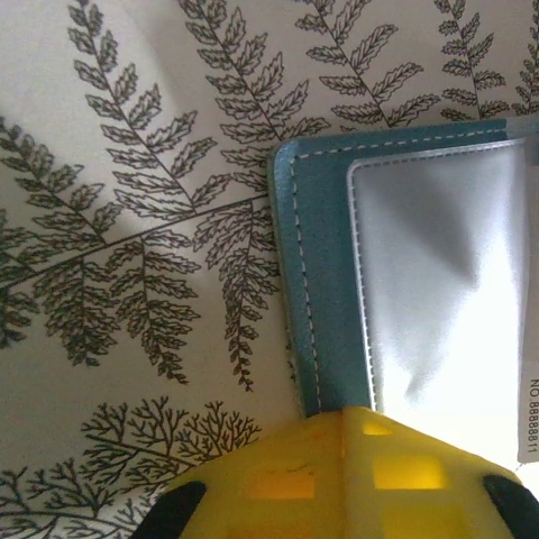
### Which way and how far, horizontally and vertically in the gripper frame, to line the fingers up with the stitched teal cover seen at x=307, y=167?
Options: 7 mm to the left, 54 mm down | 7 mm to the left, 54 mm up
7 mm to the left, 54 mm up

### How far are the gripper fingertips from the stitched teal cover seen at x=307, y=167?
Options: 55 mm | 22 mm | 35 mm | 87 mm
55 mm

